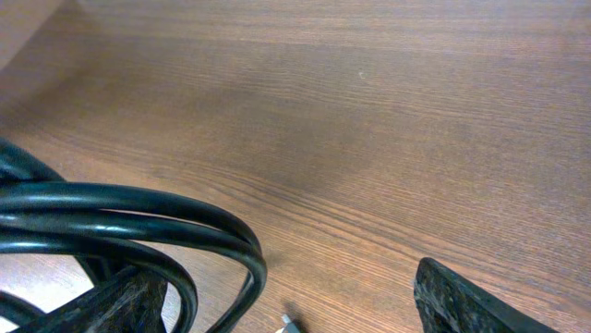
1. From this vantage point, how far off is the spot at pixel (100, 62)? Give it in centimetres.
64.2 centimetres
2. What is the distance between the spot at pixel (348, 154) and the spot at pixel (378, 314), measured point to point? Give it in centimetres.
18.0 centimetres
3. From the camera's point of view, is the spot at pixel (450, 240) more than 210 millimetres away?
yes
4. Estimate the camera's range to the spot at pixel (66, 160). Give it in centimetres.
52.8 centimetres
